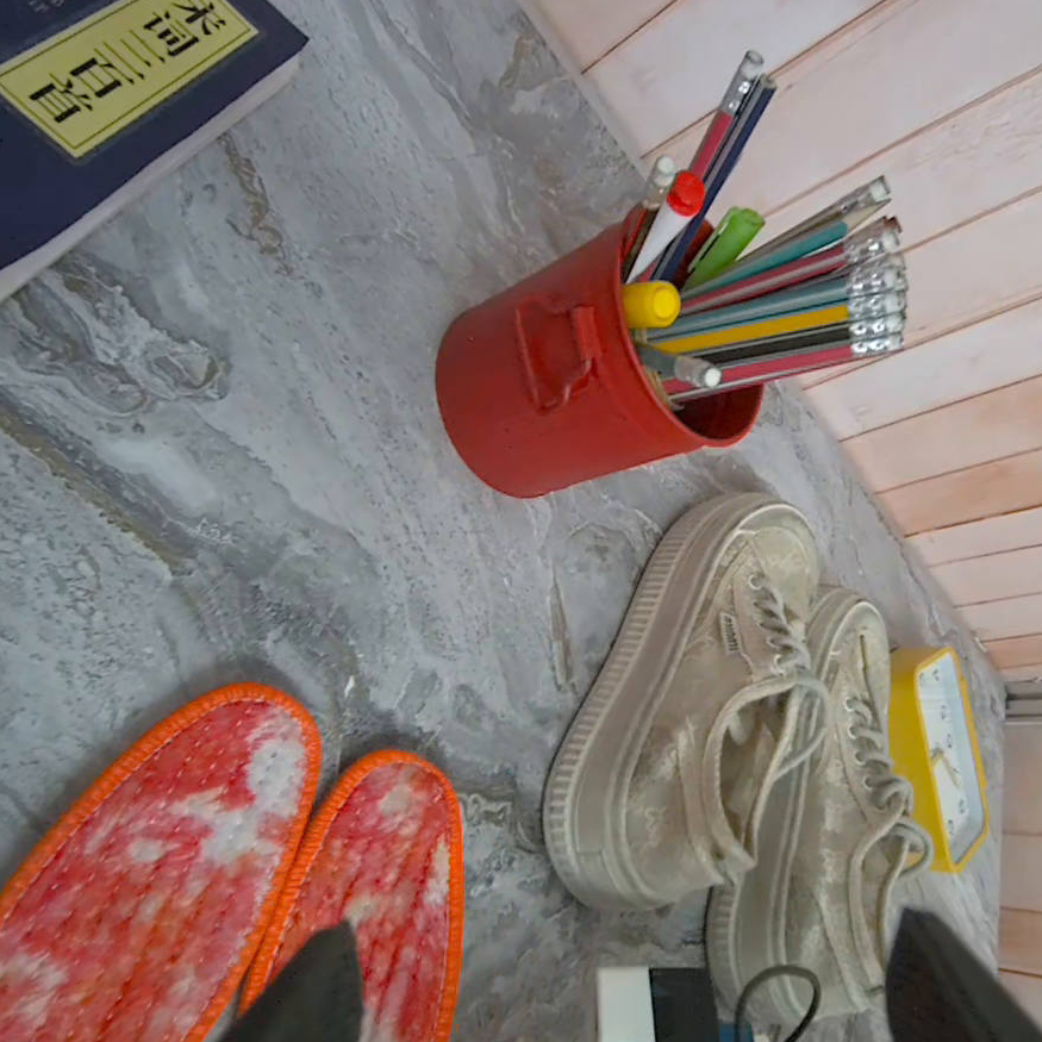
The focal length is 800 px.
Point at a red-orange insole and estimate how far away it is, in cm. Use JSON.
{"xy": [103, 965], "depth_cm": 22.8}
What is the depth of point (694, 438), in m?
0.306
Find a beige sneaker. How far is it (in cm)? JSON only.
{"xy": [698, 716], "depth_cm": 37.0}
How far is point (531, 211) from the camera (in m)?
0.425
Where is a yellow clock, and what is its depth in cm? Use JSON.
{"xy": [936, 741], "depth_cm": 58.8}
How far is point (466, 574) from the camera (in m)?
0.354
